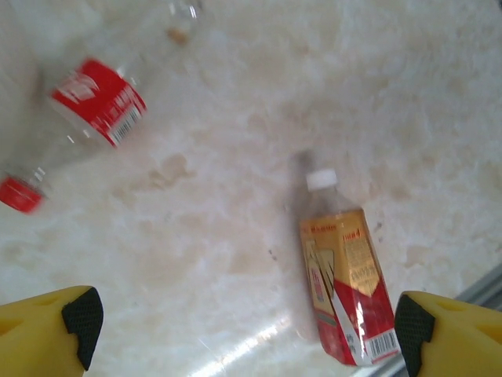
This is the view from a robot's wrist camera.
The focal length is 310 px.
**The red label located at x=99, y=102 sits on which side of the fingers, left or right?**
Left, as far as I can tell.

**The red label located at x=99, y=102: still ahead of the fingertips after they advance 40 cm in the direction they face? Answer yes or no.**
No

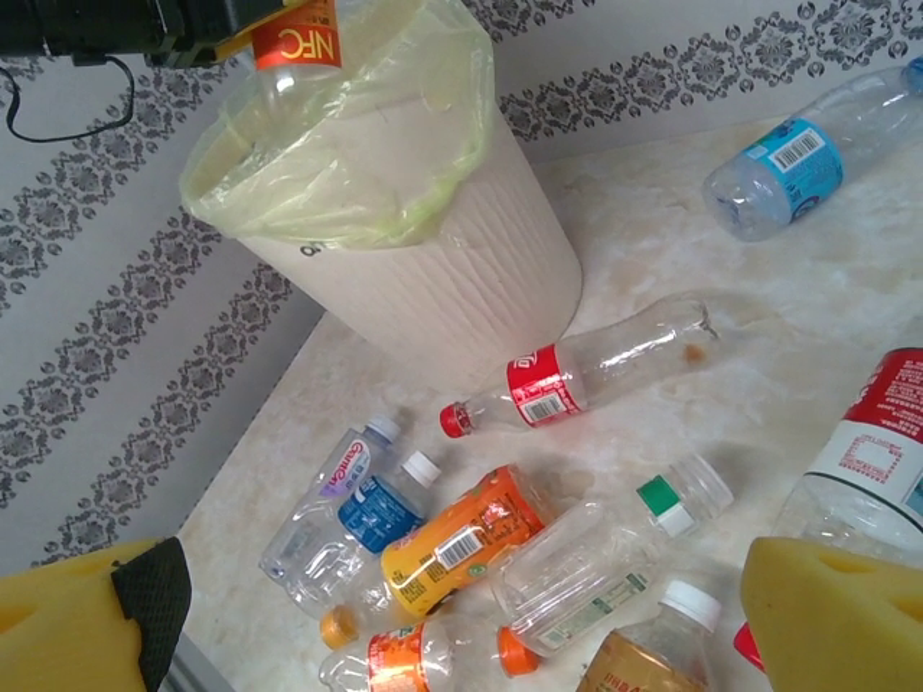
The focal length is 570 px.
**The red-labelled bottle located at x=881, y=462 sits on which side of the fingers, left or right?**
Right, as far as I can tell.

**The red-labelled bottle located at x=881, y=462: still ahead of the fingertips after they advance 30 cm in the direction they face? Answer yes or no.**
No

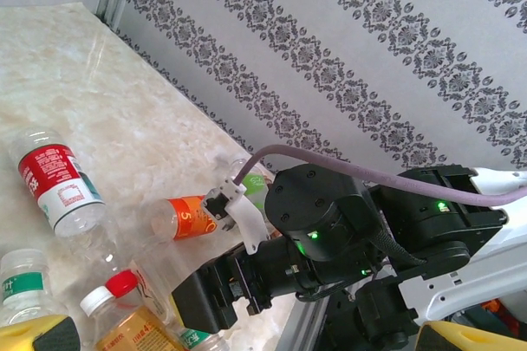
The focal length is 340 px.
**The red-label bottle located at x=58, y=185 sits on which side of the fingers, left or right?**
Left, as far as I can tell.

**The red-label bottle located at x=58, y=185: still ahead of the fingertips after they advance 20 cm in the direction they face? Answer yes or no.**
Yes

